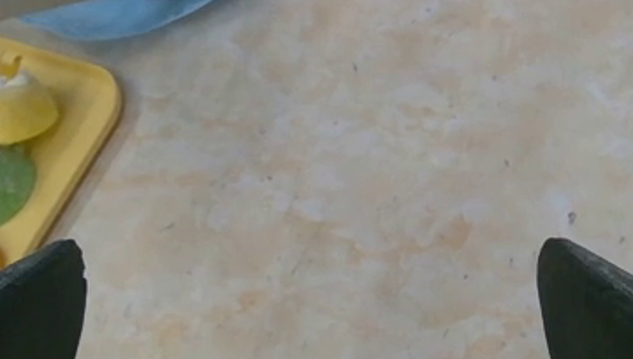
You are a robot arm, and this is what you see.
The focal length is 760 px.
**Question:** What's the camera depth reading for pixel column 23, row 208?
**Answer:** 47.9 centimetres

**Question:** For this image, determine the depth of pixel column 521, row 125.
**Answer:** 40.2 centimetres

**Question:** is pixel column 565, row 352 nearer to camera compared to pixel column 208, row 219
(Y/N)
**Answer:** Y

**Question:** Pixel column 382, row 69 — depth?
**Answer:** 44.7 centimetres

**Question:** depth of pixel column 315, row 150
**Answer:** 43.5 centimetres

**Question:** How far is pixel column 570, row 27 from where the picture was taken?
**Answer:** 42.0 centimetres

